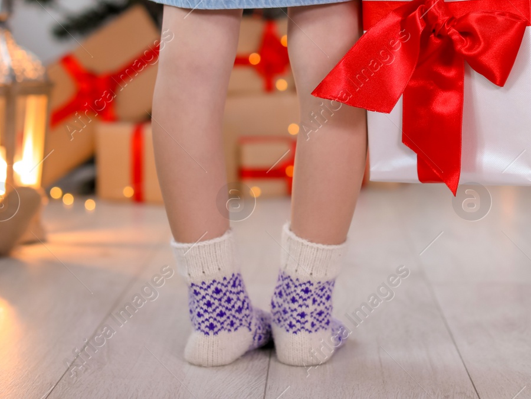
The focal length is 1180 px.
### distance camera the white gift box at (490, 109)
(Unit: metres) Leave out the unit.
1.32

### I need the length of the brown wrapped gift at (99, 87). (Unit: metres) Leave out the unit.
0.40

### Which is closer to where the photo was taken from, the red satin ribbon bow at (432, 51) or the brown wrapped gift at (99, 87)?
red satin ribbon bow

